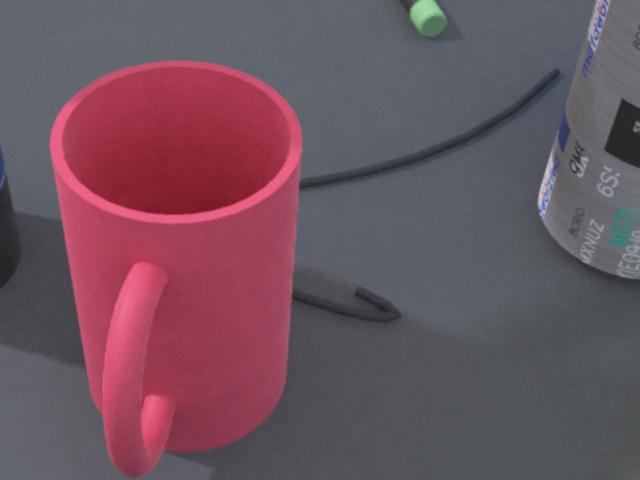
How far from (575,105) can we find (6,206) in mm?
209

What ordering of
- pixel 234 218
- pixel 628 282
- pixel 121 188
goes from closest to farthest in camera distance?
pixel 234 218 → pixel 121 188 → pixel 628 282

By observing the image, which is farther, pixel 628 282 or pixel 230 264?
pixel 628 282

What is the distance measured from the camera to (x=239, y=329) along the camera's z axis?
29.9 cm

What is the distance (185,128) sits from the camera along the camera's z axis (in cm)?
32.2

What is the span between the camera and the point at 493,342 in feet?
1.24

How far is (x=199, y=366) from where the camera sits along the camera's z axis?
0.30 m

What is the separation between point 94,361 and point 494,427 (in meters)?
0.14

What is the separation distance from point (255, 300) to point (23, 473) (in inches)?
3.94

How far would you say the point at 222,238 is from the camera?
0.880 ft

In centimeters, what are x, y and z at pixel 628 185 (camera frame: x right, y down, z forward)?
(11.0, -1.9, 36.6)

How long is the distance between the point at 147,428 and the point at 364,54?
0.821 ft

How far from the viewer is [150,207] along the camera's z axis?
343mm

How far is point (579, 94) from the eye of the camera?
0.37m

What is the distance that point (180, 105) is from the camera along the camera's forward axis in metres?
0.32

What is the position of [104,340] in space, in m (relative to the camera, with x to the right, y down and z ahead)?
(-0.064, 0.030, 0.306)

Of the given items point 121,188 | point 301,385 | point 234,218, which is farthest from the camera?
point 301,385

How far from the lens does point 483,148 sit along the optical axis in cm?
45.3

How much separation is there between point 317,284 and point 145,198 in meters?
0.08

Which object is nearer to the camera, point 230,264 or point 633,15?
point 230,264

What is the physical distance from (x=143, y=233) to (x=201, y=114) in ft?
0.22

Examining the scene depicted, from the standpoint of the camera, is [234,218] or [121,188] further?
[121,188]

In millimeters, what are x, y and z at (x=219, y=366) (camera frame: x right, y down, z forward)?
(-30, 38, 307)
